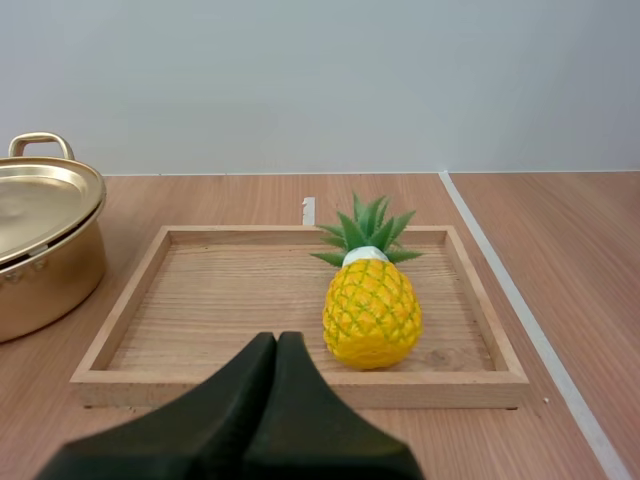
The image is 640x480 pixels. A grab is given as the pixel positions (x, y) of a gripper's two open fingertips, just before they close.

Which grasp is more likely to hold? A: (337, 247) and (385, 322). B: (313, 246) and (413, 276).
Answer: B

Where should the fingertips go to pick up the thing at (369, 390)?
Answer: [[314, 278], [414, 272]]

